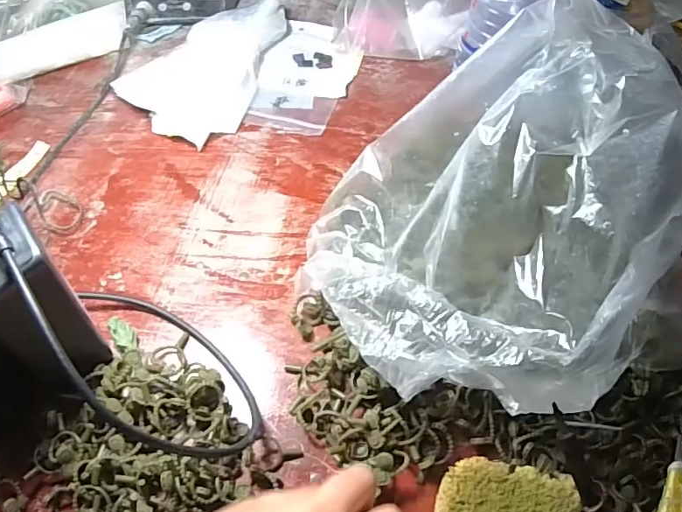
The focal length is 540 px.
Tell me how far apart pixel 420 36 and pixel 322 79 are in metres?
0.118

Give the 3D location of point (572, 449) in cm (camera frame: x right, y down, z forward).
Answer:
(15.3, 12.3, 31.3)

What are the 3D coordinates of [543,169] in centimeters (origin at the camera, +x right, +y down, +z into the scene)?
(11.0, -4.9, 27.8)

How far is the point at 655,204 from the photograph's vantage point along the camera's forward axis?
0.759 ft

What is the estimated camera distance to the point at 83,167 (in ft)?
1.429

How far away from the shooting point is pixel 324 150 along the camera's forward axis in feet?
1.498

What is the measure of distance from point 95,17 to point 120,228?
0.276m

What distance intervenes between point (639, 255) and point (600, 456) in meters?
0.154

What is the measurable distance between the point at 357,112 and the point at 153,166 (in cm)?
18.9

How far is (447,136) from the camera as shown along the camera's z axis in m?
0.316

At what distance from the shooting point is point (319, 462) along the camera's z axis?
12.30 inches

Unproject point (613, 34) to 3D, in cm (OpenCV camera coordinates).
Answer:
(13.2, -11.2, 22.4)

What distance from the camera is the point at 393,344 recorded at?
27.3 cm

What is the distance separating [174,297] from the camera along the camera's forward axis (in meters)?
0.371

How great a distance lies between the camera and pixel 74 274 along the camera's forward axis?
14.85 inches

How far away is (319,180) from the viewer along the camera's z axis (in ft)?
1.434
